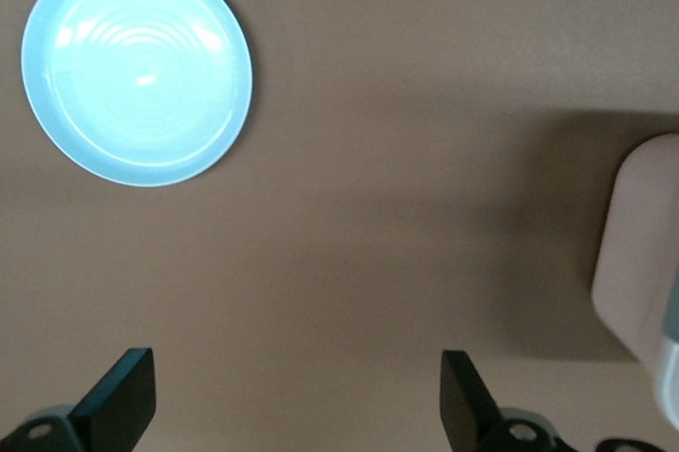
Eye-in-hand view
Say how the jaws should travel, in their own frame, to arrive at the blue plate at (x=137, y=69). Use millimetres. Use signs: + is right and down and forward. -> (-149, -144, 254)
